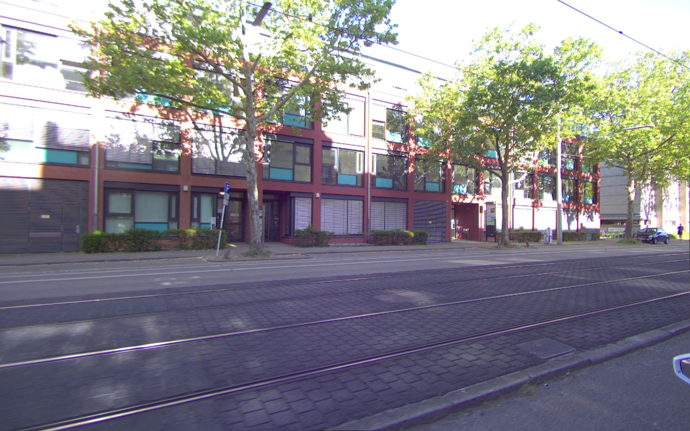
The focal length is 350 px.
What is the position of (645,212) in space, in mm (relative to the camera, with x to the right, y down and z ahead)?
(37969, -731, 45106)

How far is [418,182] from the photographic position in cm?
3014

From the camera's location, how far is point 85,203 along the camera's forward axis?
53.4 feet

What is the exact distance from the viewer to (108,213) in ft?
55.6

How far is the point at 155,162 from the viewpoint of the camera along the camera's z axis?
17.9m

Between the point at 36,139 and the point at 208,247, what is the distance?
8.51 meters

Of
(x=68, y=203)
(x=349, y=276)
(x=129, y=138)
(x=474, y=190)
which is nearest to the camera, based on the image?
(x=349, y=276)

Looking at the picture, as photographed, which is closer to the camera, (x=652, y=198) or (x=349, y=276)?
(x=349, y=276)

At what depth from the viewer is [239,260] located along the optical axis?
1279cm

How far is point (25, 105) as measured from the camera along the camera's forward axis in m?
15.3

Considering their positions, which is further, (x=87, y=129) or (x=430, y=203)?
(x=430, y=203)

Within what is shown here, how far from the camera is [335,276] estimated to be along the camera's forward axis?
27.8 ft

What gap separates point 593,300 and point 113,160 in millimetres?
19398

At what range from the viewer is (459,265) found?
35.3 ft

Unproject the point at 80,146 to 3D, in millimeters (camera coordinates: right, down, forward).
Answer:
(-12299, -3160, 16279)

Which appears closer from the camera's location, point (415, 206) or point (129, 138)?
point (129, 138)

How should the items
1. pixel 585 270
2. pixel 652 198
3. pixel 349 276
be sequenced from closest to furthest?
pixel 349 276 < pixel 585 270 < pixel 652 198

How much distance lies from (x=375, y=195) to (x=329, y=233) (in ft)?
17.0

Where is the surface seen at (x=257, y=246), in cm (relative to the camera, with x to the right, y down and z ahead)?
(-390, 119, 1523)

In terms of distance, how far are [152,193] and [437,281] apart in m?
15.7

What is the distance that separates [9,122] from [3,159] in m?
1.56

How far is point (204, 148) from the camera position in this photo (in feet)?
61.9

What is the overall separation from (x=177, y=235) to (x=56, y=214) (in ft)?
16.8
